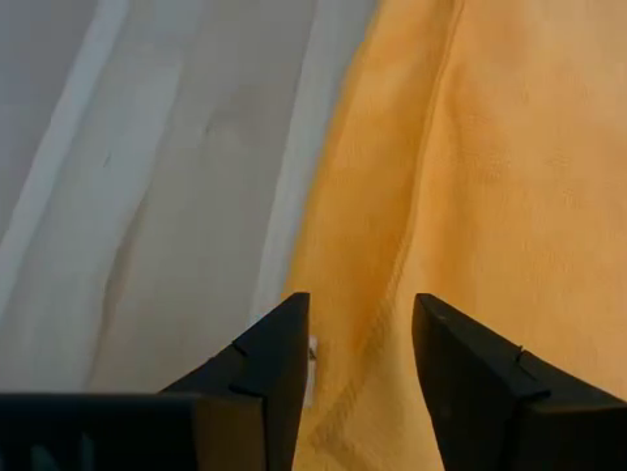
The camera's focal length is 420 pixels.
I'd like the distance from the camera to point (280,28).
I'd say 17.8 centimeters.

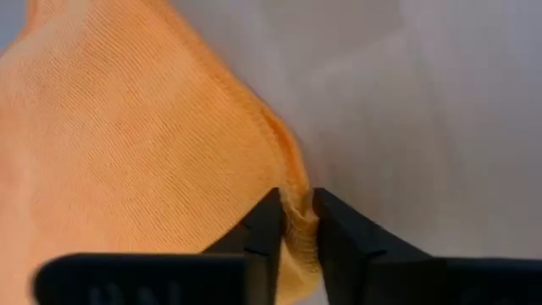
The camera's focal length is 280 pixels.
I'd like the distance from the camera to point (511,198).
I'd say 8.9 centimeters.

